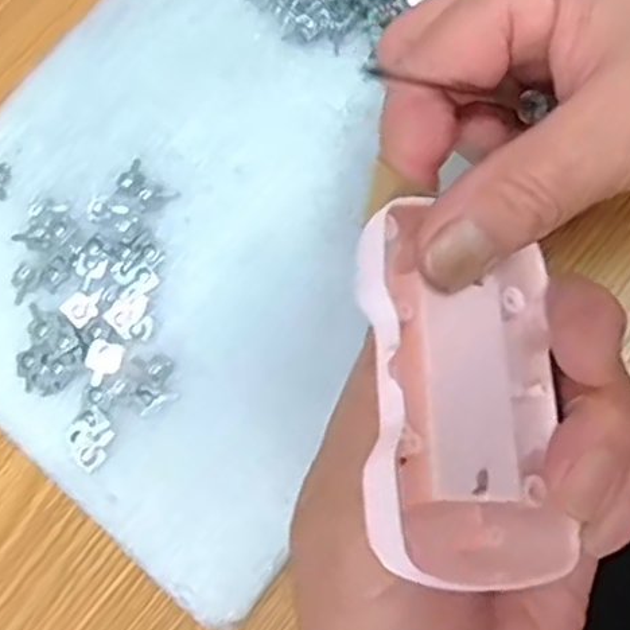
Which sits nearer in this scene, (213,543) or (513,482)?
(513,482)

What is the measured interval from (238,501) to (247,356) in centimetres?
4.6

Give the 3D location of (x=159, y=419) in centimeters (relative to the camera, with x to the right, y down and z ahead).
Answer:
(-5.0, 3.3, 29.3)

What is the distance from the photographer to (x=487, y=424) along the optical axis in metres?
0.195

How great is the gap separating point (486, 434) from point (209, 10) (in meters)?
0.205

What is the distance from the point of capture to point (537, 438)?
0.204 m

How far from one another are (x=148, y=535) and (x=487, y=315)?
143 millimetres

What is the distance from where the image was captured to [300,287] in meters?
0.291

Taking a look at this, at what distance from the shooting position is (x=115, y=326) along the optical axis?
0.981ft

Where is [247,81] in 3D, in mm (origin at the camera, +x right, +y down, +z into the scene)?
(-25, -87, 307)

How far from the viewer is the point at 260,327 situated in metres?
0.291

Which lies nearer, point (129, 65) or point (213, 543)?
point (213, 543)

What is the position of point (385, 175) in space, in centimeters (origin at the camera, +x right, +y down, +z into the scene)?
(1.8, -3.5, 20.4)

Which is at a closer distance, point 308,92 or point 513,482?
point 513,482

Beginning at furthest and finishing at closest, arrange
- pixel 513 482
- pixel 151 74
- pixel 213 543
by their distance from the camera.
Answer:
pixel 151 74 → pixel 213 543 → pixel 513 482

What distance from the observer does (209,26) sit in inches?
12.36

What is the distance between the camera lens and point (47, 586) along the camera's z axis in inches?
11.86

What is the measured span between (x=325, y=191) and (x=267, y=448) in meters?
0.089

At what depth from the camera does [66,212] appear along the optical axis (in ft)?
1.028

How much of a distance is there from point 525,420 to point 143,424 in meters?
0.140

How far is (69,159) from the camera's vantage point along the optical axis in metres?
0.317

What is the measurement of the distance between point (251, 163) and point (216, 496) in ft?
0.372

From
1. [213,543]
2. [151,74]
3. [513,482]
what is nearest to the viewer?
[513,482]
